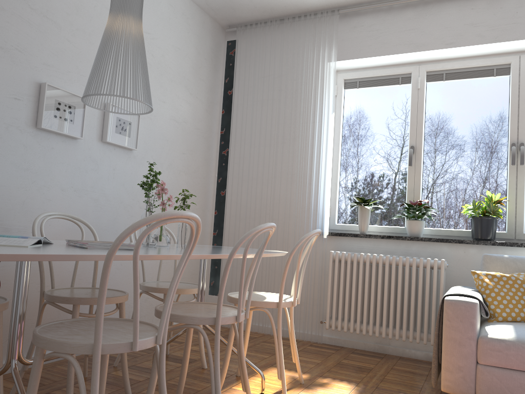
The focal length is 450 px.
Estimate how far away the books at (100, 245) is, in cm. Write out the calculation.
Opposite edges: (66, 243), (134, 246)
Physical size ≈ 26.6 cm
Size in the image = √((134 - 66)² + (246 - 243)²) = 68 px
Distance from the camera = focal length × physical size / size in the image = 450 × 26.6 / 68 = 176.0 cm
